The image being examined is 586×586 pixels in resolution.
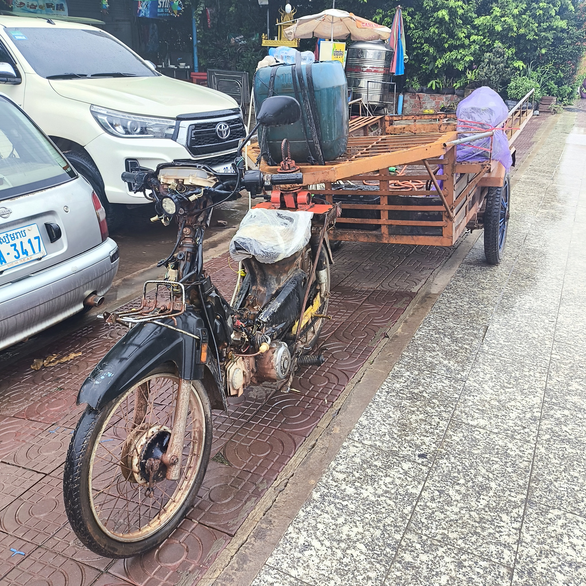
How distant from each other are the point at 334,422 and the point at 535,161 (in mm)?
9296

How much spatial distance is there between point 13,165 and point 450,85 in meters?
15.6

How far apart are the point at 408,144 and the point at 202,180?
3.00 m

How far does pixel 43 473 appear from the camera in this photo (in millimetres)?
2875

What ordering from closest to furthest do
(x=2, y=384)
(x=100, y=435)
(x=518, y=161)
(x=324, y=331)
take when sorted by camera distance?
(x=100, y=435) < (x=2, y=384) < (x=324, y=331) < (x=518, y=161)

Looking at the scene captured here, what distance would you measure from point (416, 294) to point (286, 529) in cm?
302

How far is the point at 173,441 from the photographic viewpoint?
232 cm

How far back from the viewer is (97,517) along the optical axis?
2.10 m

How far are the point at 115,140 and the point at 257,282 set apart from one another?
315 cm

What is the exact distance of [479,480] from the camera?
280cm

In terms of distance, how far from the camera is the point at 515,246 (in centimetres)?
622

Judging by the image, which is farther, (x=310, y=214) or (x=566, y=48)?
(x=566, y=48)

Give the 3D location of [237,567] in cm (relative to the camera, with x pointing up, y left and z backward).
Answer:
(-115, 23, -231)

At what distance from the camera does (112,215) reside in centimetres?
640

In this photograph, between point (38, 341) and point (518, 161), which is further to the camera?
point (518, 161)

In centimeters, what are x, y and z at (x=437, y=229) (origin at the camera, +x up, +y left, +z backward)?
(54, -123, -469)

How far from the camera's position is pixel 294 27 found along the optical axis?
13430mm

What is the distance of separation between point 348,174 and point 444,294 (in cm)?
186

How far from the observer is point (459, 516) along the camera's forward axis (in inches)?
101

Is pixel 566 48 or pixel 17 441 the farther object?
pixel 566 48

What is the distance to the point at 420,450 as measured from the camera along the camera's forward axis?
3.04m

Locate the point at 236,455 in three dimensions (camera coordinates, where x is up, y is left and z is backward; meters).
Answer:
(-0.89, 0.31, -3.01)

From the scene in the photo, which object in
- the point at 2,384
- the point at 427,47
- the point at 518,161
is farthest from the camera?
the point at 427,47
